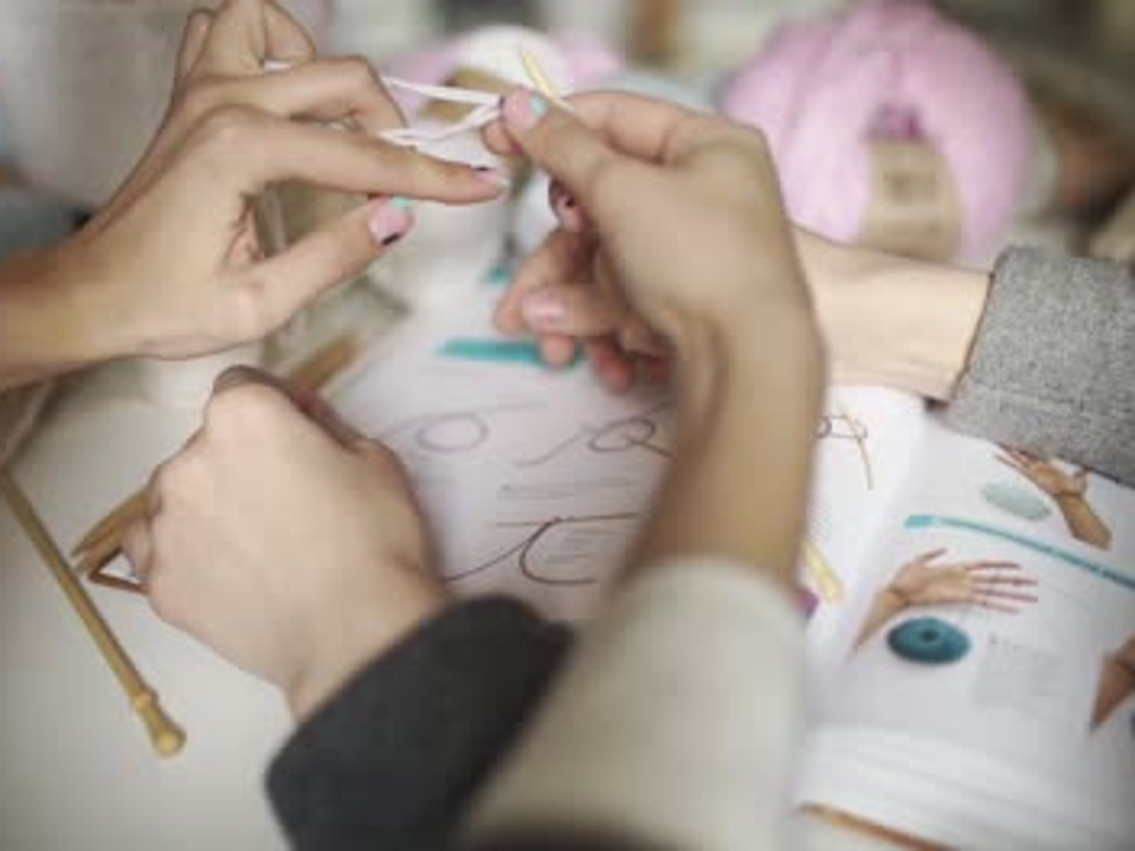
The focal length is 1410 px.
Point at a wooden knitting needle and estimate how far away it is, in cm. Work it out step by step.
Position in the image: (95, 626)
Opposite edges: (1, 478), (175, 752)
Size in pixels = √((175 − 1)² + (752 − 478)²) = 325 px
Actual size ≈ 12.0 cm
Depth = focal length × actual size / size in pixels = 1410 × 12.0 / 325 = 52.1 cm
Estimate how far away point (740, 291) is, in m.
0.43
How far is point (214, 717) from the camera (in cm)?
53.3
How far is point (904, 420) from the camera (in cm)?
61.6
